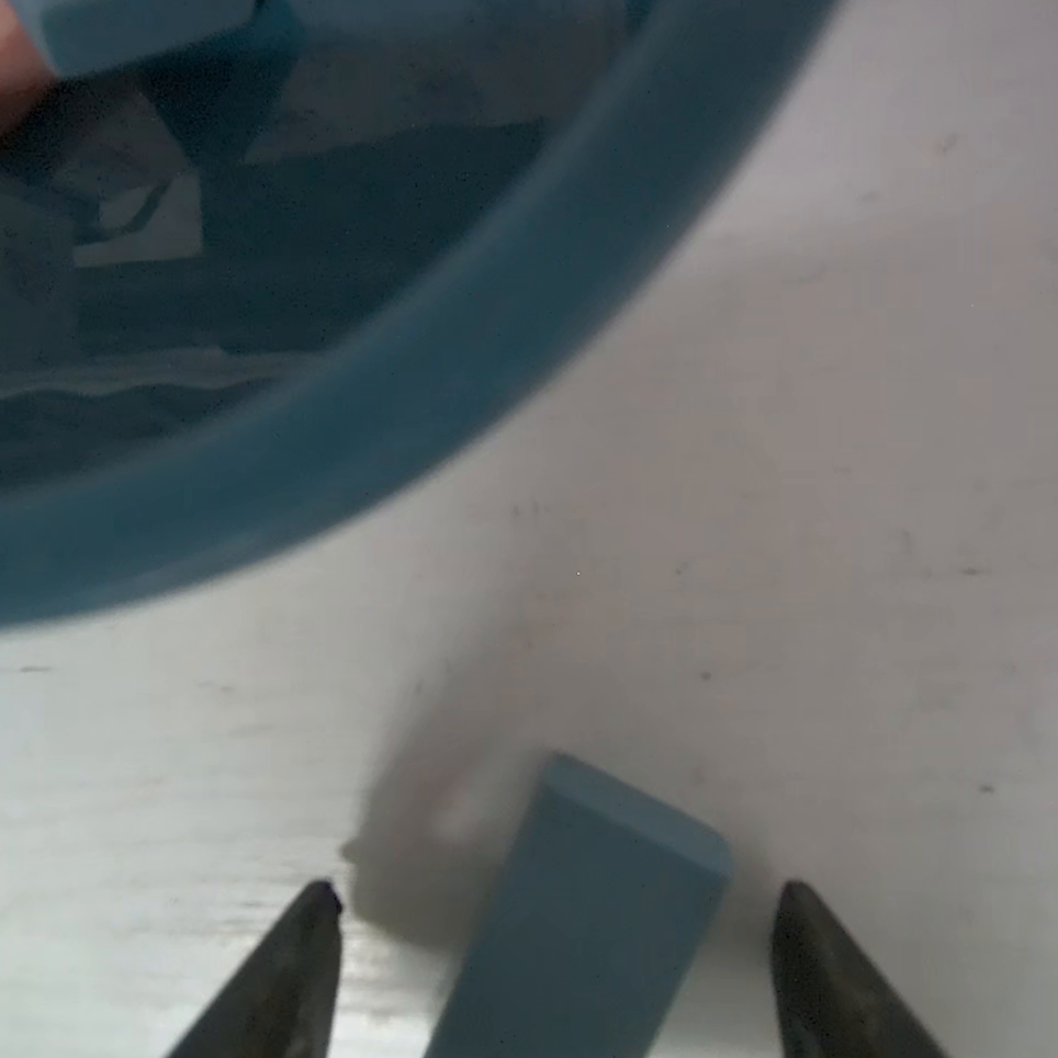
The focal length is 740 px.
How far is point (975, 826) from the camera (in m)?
0.092
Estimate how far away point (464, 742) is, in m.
0.098
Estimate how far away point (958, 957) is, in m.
0.093
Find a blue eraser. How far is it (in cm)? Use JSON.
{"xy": [612, 882], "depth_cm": 9.0}
